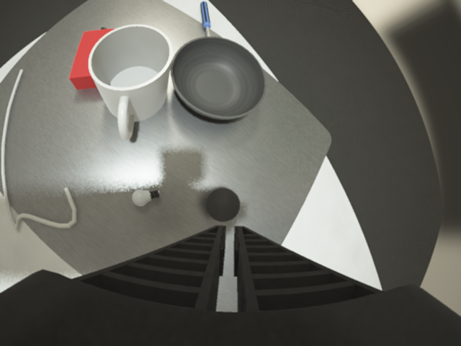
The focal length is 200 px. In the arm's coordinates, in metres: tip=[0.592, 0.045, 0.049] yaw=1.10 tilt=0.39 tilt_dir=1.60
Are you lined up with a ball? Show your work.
Ball: pixel (222, 205)
Where the gripper would land: (192, 214)
Gap right in the image ≈ 0.027 m
Gap up in the image ≈ 0.015 m
Image right, in the arm's axes = (cos(yaw), sin(yaw)) = (cos(1.10), sin(1.10)) = (0.454, 0.891)
Image up, in the arm's axes = (-sin(yaw), cos(yaw)) = (-0.891, 0.454)
Move = gap right × image right + gap up × image up = 0.027 × (0.454, 0.891) + 0.015 × (-0.891, 0.454) = (-0.001, 0.031) m
Target = tip + move = (0.592, 0.045) + (-0.001, 0.031) = (0.591, 0.076) m
Length of the move = √((-0.001)² + 0.031²) = 0.031 m
Lined up (within 0.02 m)? 0.031 ≥ 0.02, so no
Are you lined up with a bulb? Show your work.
Bulb: pixel (144, 196)
Where the gripper would land: (192, 214)
Gap right in the image ≈ -0.063 m
Gap up in the image ≈ 0.020 m
Image right, in the arm's axes = (cos(yaw), sin(yaw)) = (cos(1.10), sin(1.10)) = (0.454, 0.891)
Image up, in the arm's axes = (-sin(yaw), cos(yaw)) = (-0.891, 0.454)
Move = gap right × image right + gap up × image up = -0.063 × (0.454, 0.891) + 0.020 × (-0.891, 0.454) = (-0.046, -0.047) m
Target = tip + move = (0.592, 0.045) + (-0.046, -0.047) = (0.546, -0.002) m
Length of the move = √((-0.046)² + (-0.047)²) = 0.066 m
Lined up (within 0.02 m)? 0.066 ≥ 0.02, so no
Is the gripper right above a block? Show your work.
Block: pixel (82, 58)
Where the gripper would land: (192, 214)
Gap right in the image ≈ -0.180 m
Gap up in the image ≈ 0.192 m
Image right, in the arm's axes = (cos(yaw), sin(yaw)) = (cos(1.10), sin(1.10)) = (0.454, 0.891)
Image up, in the arm's axes = (-sin(yaw), cos(yaw)) = (-0.891, 0.454)
Move = gap right × image right + gap up × image up = -0.180 × (0.454, 0.891) + 0.192 × (-0.891, 0.454) = (-0.253, -0.073) m
Target = tip + move = (0.592, 0.045) + (-0.253, -0.073) = (0.339, -0.028) m
Length of the move = √((-0.253)² + (-0.073)²) = 0.263 m
Lined up (within 0.02 m)? 0.263 ≥ 0.02, so no
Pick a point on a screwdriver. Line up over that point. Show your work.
Screwdriver: pixel (205, 17)
Where the gripper would land: (192, 214)
Gap right in the image ≈ -0.013 m (measured in the arm's xy plane; from this camera angle, the point appears right of the landing spot)
Gap up in the image ≈ 0.325 m
Image right, in the arm's axes = (cos(yaw), sin(yaw)) = (cos(1.10), sin(1.10)) = (0.454, 0.891)
Image up, in the arm's axes = (-sin(yaw), cos(yaw)) = (-0.891, 0.454)
Move = gap right × image right + gap up × image up = -0.013 × (0.454, 0.891) + 0.325 × (-0.891, 0.454) = (-0.295, 0.136) m
Target = tip + move = (0.592, 0.045) + (-0.295, 0.136) = (0.297, 0.181) m
Length of the move = √((-0.295)² + 0.136²) = 0.325 m
Lined up before moving (within 0.02 m)? 0.325 ≥ 0.02, so no
